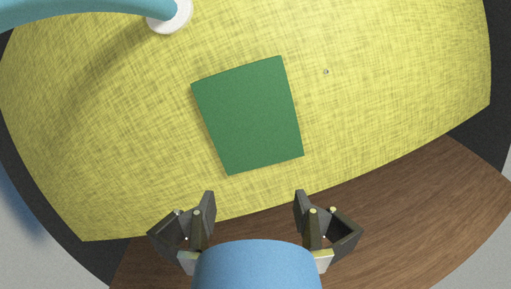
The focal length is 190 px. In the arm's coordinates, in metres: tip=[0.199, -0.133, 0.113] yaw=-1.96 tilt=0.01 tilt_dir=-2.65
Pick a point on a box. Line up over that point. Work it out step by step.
Box: at (250, 115)
Where the gripper would land: (252, 120)
Gap right in the image ≈ -0.003 m
Gap up in the image ≈ 0.011 m
Image right, in the arm's axes = (cos(yaw), sin(yaw)) = (cos(-1.96), sin(-1.96)) = (-0.379, -0.925)
Image up, in the arm's axes = (-sin(yaw), cos(yaw)) = (0.925, -0.379)
Move = gap right × image right + gap up × image up = -0.003 × (-0.379, -0.925) + 0.011 × (0.925, -0.379) = (0.011, -0.001) m
Goal = tip + move = (0.199, -0.133) + (0.011, -0.001) = (0.210, -0.134) m
Length of the move = √(0.011² + (-0.001)²) = 0.011 m
Already lined up (within 0.02 m)? 0.011 < 0.02, so yes
